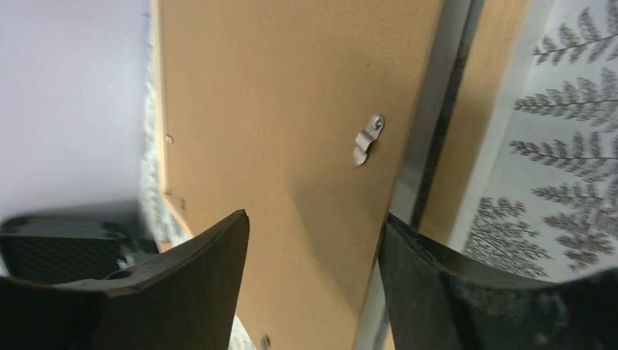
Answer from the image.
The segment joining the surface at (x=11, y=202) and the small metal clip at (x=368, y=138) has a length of 70.8 centimeters.
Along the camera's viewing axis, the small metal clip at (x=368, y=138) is 15.5 centimeters out.
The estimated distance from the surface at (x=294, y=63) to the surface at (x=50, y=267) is 73.1 centimeters.
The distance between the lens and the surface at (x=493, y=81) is 12.8 centimeters.
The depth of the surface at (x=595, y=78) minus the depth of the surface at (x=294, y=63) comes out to -9.1 centimeters.
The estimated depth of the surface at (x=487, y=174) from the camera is 13.5 centimeters.
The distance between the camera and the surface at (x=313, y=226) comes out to 20.0 centimeters.
